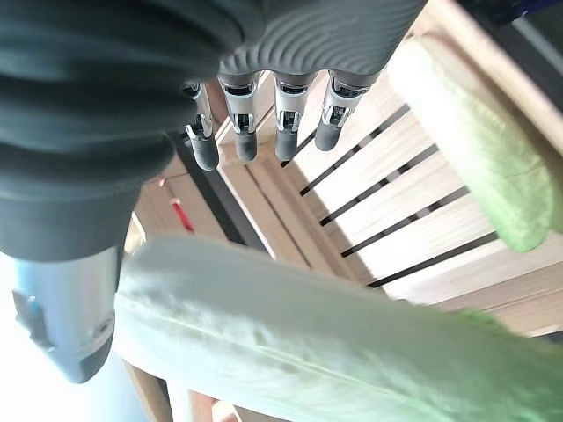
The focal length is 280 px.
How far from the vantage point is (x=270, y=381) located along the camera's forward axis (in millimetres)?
93

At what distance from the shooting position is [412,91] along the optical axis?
408 mm

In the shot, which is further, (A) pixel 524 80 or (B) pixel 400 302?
(A) pixel 524 80

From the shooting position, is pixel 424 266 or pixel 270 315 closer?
pixel 270 315

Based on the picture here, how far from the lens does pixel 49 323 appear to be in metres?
0.065

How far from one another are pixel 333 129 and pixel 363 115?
396 mm

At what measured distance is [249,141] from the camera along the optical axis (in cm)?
16.0

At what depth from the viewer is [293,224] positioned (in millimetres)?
563

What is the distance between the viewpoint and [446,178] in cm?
44.1

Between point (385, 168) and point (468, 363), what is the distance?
447 millimetres

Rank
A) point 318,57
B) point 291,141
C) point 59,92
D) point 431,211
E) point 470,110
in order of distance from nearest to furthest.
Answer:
point 59,92 → point 318,57 → point 291,141 → point 470,110 → point 431,211

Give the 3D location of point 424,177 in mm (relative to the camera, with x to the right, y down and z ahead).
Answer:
(260, -78, 462)

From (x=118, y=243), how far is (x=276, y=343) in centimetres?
5.6

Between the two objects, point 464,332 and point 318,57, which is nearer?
point 318,57

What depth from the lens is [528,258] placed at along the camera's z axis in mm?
396

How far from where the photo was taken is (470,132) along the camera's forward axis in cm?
35.2

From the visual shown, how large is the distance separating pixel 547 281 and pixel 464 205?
142mm

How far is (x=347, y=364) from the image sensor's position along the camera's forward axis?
3.56 inches

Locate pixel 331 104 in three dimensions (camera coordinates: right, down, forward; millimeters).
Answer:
(32, -60, 139)

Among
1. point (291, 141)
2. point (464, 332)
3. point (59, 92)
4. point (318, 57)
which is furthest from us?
point (291, 141)

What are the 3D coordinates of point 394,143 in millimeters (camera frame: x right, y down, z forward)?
(219, -139, 480)

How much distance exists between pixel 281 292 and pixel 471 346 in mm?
76

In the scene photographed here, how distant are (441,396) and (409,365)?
0.020 m
